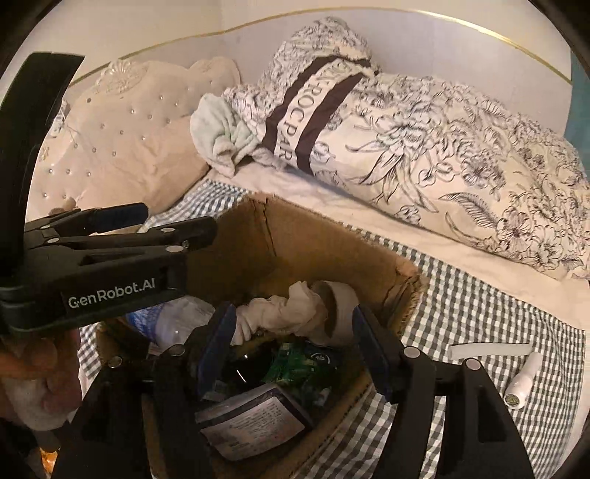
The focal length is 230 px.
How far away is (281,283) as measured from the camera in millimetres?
358

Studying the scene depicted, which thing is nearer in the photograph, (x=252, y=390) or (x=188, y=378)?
(x=188, y=378)

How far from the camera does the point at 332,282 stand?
0.266 metres

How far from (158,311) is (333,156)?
15.03 inches

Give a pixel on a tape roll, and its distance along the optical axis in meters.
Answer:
(341, 298), 0.252 meters

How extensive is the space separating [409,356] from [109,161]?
4.401 ft

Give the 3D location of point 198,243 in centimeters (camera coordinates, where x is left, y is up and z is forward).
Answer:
(5.7, 0.2, 12.6)

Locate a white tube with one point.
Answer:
(490, 349)

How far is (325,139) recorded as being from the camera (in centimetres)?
40.6

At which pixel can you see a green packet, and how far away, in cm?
(306, 364), 22.6 cm

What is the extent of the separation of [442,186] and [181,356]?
432 mm

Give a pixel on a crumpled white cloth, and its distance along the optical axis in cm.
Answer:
(291, 313), 26.7 cm

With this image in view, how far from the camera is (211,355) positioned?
78mm

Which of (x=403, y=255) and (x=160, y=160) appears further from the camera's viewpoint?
(x=160, y=160)

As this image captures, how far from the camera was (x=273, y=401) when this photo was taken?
0.185 m

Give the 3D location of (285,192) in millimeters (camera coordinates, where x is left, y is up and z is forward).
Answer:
(23, 134, 544)

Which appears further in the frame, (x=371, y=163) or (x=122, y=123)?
(x=122, y=123)

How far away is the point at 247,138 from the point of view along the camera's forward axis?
565 millimetres

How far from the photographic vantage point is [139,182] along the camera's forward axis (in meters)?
0.472

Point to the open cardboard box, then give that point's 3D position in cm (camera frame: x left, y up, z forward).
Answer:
(313, 243), at (-2.2, 0.5, 26.8)

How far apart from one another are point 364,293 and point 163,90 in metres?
1.399

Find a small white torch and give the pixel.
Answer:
(523, 380)

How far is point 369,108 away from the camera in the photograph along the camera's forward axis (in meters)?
0.368
